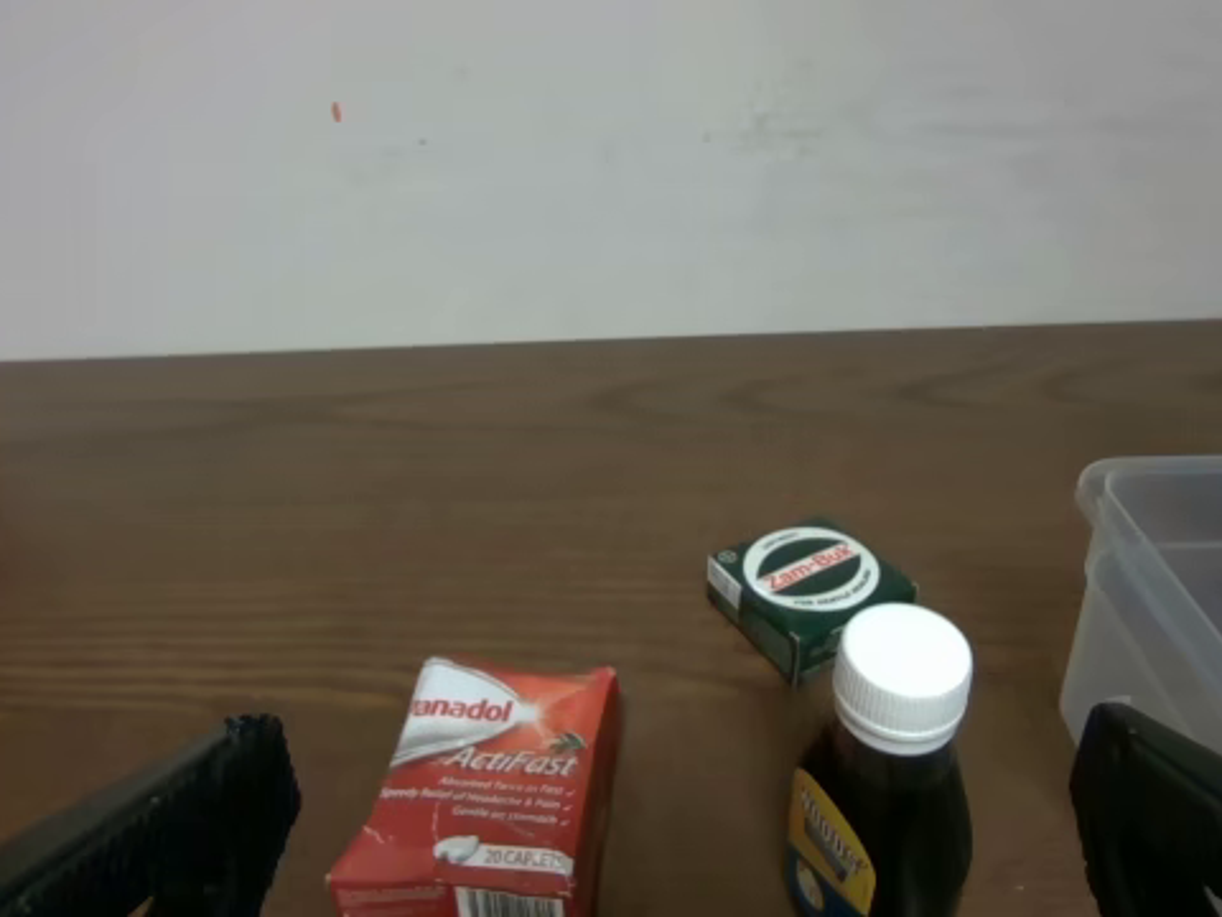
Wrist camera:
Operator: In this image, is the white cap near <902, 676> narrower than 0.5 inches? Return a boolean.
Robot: false
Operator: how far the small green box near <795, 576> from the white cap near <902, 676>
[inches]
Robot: 6.4 inches
